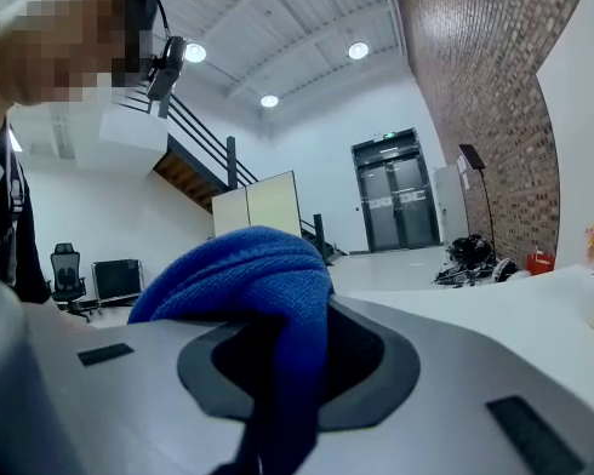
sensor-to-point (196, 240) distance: 4.57 m
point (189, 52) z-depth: 2.63 m
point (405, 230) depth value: 4.95 m
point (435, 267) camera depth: 2.98 m
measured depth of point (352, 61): 4.33 m
